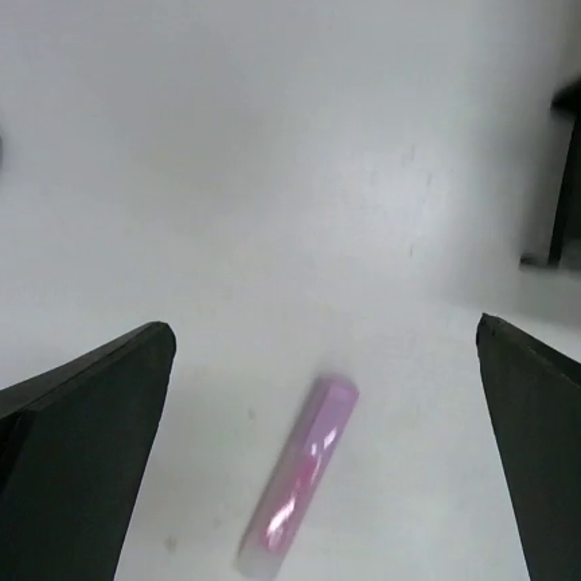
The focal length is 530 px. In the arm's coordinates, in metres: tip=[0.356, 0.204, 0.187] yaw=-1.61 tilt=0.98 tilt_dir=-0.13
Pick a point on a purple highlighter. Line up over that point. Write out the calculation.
Purple highlighter: pixel (299, 495)
Going straight down, the gripper lands at: (298, 324)
Offset right in the image ≈ 0.001 m
Offset up in the image ≈ -0.097 m
Image right, in the arm's axes = (cos(yaw), sin(yaw)) = (cos(-1.61), sin(-1.61)) = (-0.039, -0.999)
Image up, in the arm's axes = (-sin(yaw), cos(yaw)) = (0.999, -0.039)
Move = offset right × image right + offset up × image up = 0.001 × (-0.039, -0.999) + (-0.097) × (0.999, -0.039) = (-0.097, 0.003) m
Goal = tip + move = (0.356, 0.204) + (-0.097, 0.003) = (0.259, 0.207) m
Distance to move = √((-0.097)² + 0.003²) = 0.097 m
Lined up before moving (within 0.02 m)? 0.097 ≥ 0.02, so no
